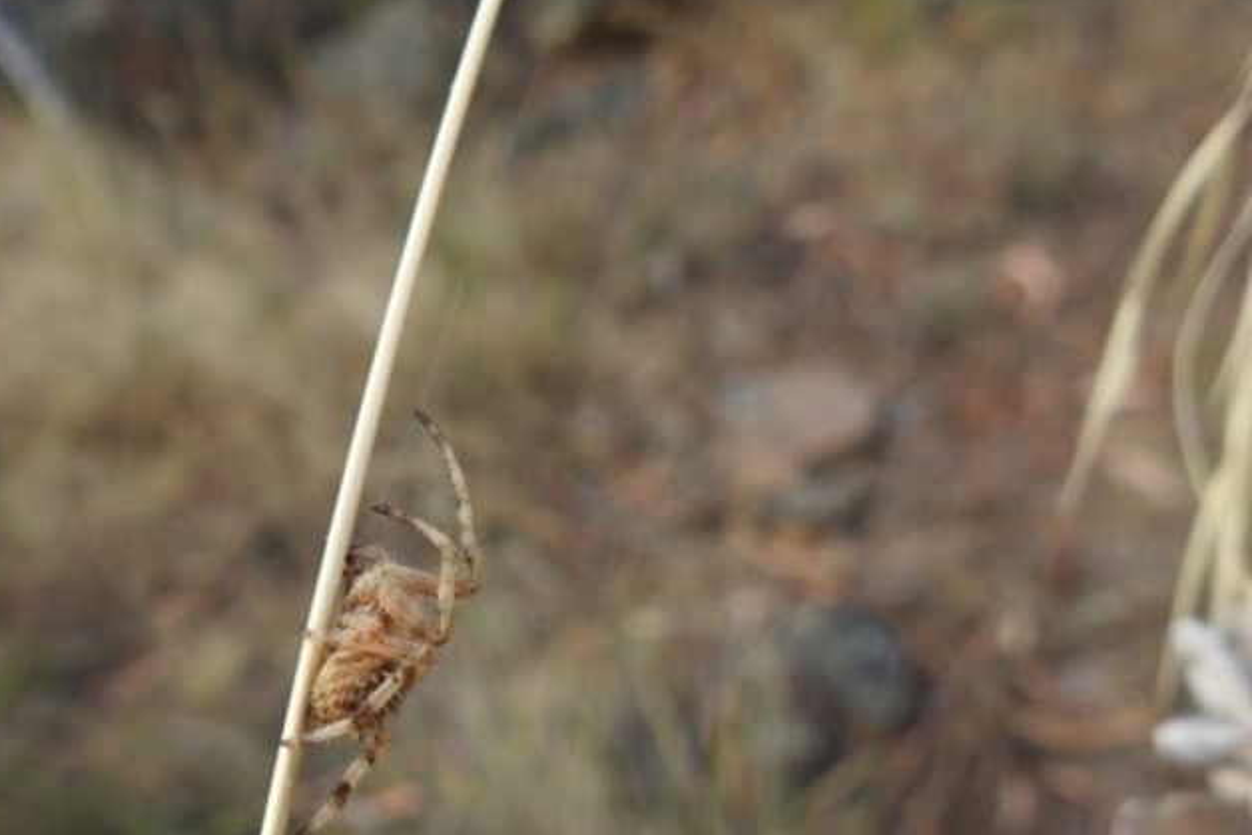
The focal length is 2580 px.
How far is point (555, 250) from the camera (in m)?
2.355
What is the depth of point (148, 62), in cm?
286.1
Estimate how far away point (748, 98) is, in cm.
258.4
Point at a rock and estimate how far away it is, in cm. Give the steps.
Pixel: (792, 429)
Endpoints: (718, 463), (876, 391)
Size in pixels = sqrt((876 - 718)^2 + (463 - 391)^2) = 174 px
Physical size ≈ 14.0 cm
Depth = focal length * physical size / size in pixels = 2580 * 14.0 / 174 = 207.6 cm
